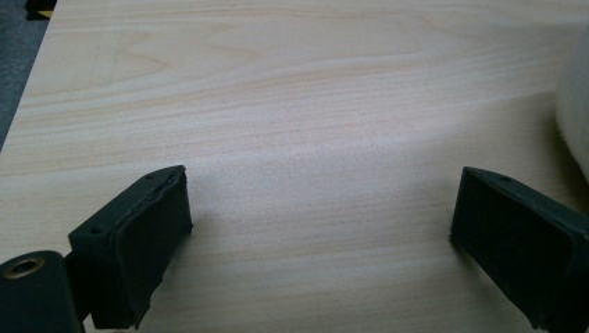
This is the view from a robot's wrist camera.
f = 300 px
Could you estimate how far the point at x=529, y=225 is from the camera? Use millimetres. 65
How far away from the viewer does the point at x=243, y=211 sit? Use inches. 4.1
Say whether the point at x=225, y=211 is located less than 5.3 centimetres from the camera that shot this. no
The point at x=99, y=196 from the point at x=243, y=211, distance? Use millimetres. 53
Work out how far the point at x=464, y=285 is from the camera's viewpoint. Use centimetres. 9.4
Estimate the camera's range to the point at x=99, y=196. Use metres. 0.108
